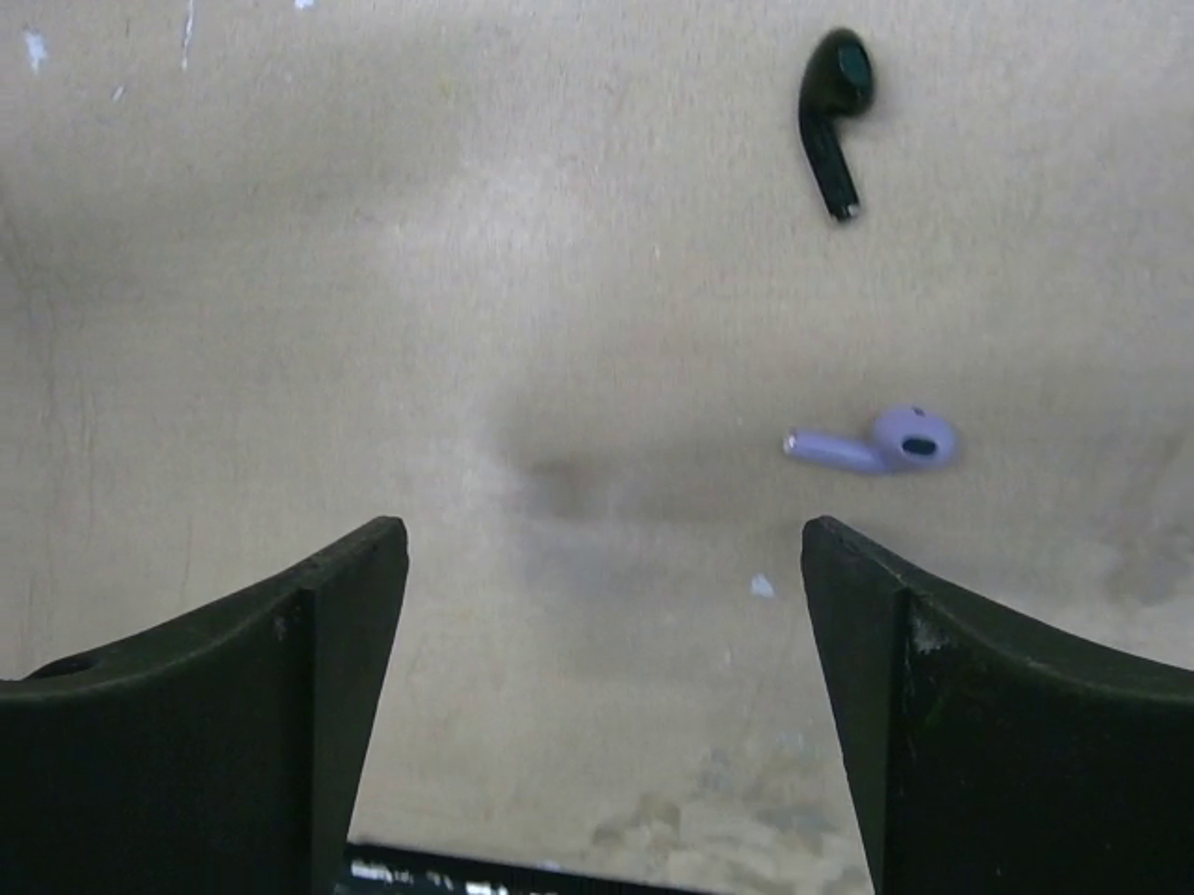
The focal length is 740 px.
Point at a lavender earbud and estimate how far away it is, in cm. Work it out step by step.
Location: (915, 439)
Endpoints: (784, 447), (955, 435)
Apparent size = sqrt((955 - 784)^2 + (447 - 435)^2) = 171 px
Actual size: about 3.5 cm
Distance from the camera = focal length * actual size / apparent size = 740 * 3.5 / 171 = 15.1 cm
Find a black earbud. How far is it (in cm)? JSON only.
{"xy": [840, 79], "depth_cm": 12.6}
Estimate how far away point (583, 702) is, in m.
0.194
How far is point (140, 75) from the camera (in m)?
0.167
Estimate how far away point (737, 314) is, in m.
0.155
